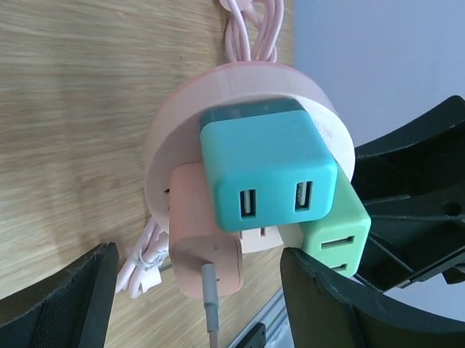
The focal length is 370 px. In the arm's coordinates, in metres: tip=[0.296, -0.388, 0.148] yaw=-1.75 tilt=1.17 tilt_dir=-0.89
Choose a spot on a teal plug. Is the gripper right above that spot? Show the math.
Teal plug: pixel (269, 164)
Spot straight below the gripper: (198, 256)
Error right in the image ≈ -0.012 m (measured in the arm's xy plane; from this camera angle, the point appears right of the landing spot)
Error up in the image ≈ 0.036 m
Image right, in the arm's axes = (cos(yaw), sin(yaw)) = (cos(-1.75), sin(-1.75)) = (-0.178, -0.984)
Image up, in the arm's axes = (-sin(yaw), cos(yaw)) = (0.984, -0.178)
Move = error right × image right + error up × image up = -0.012 × (-0.178, -0.984) + 0.036 × (0.984, -0.178) = (0.038, 0.005) m
Target = tip + move = (0.296, -0.388) + (0.038, 0.005) = (0.334, -0.383) m
Distance to move = √(0.038² + 0.005²) = 0.038 m
Lined up (within 0.02 m)? 0.038 ≥ 0.02, so no
